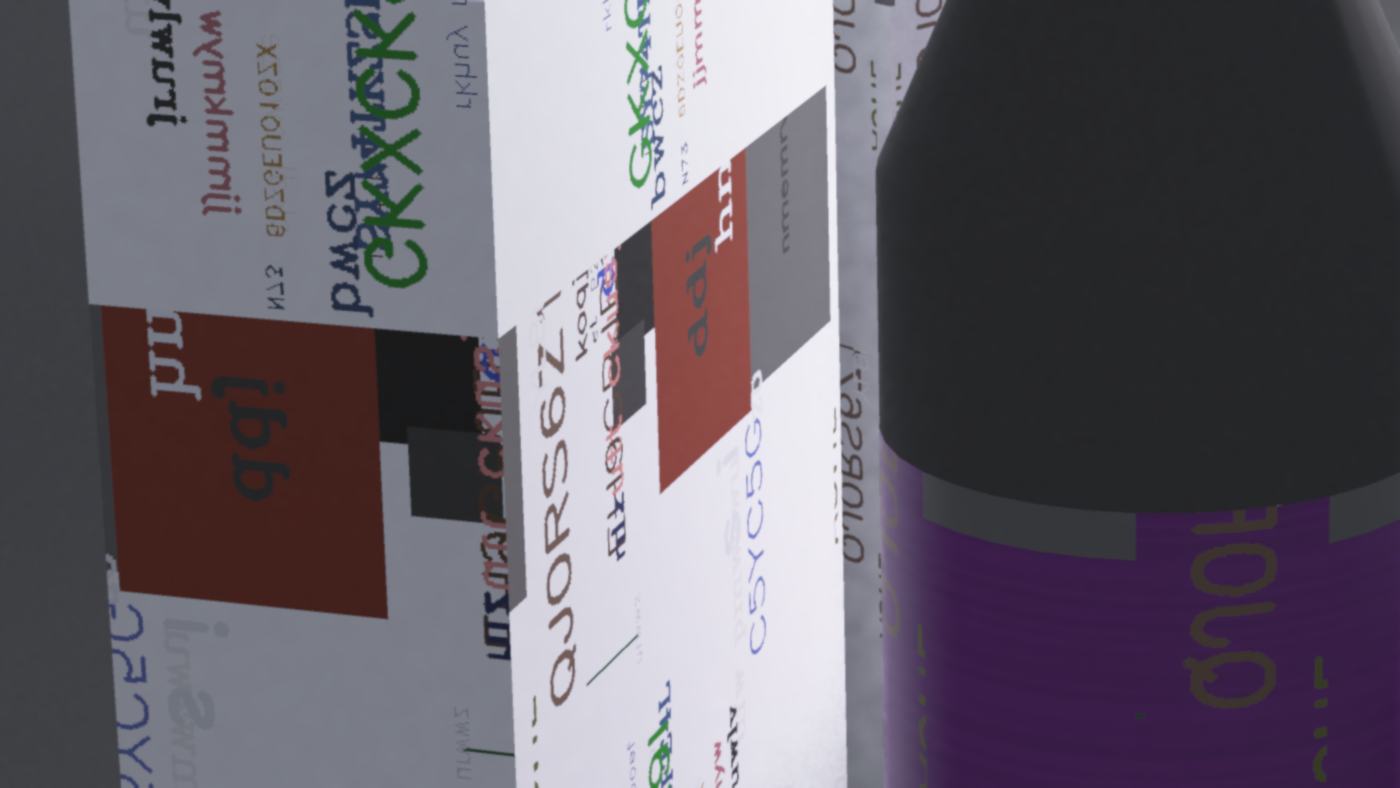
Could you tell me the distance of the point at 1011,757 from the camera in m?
0.665

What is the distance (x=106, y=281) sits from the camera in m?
0.713

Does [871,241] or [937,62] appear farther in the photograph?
[871,241]

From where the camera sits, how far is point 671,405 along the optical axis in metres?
0.764

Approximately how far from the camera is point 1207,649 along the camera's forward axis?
0.653 m

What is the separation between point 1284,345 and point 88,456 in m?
0.552

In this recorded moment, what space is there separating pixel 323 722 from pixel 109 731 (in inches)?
10.77

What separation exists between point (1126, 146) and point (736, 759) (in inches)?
7.79

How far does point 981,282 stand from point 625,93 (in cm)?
10.3

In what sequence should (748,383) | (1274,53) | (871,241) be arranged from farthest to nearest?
(871,241) → (748,383) → (1274,53)

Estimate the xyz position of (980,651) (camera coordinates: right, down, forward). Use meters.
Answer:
(0.037, 0.034, 0.663)

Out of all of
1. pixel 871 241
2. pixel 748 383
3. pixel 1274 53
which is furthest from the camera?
pixel 871 241

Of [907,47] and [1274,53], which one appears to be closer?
[1274,53]

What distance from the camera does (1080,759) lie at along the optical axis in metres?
0.660

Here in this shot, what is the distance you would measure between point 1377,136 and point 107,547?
198mm

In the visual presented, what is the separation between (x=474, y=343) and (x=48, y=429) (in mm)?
489

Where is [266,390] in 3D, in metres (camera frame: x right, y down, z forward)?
(-0.061, 0.000, 0.710)

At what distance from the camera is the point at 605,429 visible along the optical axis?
0.738m

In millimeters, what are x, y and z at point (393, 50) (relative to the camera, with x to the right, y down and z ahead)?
(-42, -47, 687)

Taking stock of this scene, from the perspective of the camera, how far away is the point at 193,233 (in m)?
0.706

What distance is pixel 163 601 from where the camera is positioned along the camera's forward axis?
2.383 ft

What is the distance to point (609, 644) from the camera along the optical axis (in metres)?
0.747
